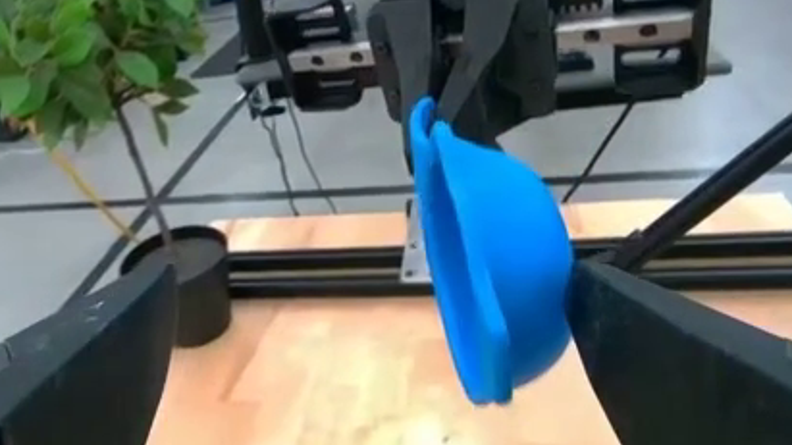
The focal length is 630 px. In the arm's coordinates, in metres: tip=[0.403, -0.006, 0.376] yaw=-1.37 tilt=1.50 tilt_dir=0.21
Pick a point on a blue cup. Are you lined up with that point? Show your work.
Blue cup: pixel (500, 253)
Going straight down, the gripper lands: below the picture
Offset right in the picture ≈ 0.022 m
Offset up in the picture ≈ 0.003 m
Picture right, in the arm's axes = (cos(yaw), sin(yaw)) = (cos(-1.37), sin(-1.37)) = (0.199, -0.980)
Picture up, in the arm's axes = (-sin(yaw), cos(yaw)) = (0.980, 0.199)
Move = offset right × picture right + offset up × picture up = 0.022 × (0.199, -0.980) + 0.003 × (0.980, 0.199) = (0.007, -0.021) m
New position = tip + move = (0.403, -0.006) + (0.007, -0.021) = (0.410, -0.027) m
Length of the move = √(0.007² + (-0.021)²) = 0.022 m
Lined up (within 0.02 m)? 0.022 ≥ 0.02, so no
